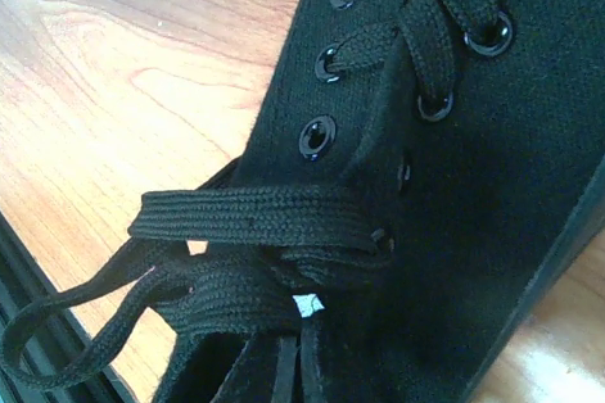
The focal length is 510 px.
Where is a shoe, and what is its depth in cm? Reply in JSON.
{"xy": [490, 72], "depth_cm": 9.4}
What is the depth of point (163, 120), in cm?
21.8
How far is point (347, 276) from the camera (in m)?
0.086
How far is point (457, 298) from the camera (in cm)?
10.0
